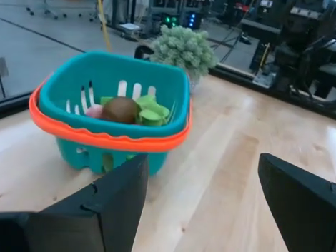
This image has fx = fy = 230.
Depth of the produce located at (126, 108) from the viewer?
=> 34.7 centimetres
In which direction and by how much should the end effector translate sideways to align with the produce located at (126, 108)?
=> left by 9.9 centimetres
